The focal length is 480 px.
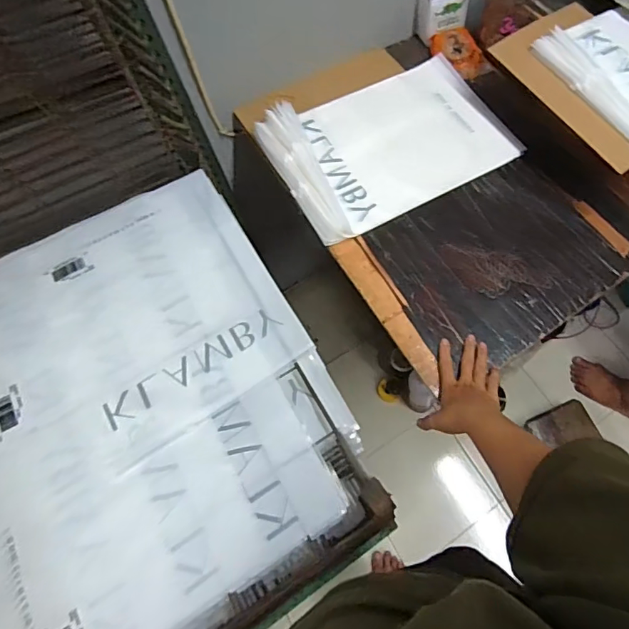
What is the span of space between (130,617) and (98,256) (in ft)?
1.63

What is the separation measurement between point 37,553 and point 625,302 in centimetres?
165.1

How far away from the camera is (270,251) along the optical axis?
4.724 ft

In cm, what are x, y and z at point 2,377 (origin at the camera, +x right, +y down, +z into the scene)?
(-42.3, 7.9, 77.3)

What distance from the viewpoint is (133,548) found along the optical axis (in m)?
0.65

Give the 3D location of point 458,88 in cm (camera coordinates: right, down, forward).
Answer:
(30.4, -47.9, 93.5)

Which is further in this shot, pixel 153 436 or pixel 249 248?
pixel 249 248

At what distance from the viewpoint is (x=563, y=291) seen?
29.04 inches

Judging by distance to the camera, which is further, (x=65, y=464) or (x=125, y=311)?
(x=125, y=311)

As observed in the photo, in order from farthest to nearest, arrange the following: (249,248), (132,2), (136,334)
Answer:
(249,248), (136,334), (132,2)

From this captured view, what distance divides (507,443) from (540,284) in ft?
1.09

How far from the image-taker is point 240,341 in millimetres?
737

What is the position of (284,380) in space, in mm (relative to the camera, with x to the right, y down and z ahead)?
(-34, 88, 714)

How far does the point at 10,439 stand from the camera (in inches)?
29.03

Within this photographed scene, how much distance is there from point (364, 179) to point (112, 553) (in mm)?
654

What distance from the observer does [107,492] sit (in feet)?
2.24

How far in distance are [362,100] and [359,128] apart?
80mm

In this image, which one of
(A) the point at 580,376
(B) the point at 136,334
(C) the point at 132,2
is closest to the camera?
(C) the point at 132,2

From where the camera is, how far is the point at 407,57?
106.6 centimetres

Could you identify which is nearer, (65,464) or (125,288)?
(65,464)

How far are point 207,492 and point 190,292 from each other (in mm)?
278

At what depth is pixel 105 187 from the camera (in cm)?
85.0

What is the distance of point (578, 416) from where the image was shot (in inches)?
50.84
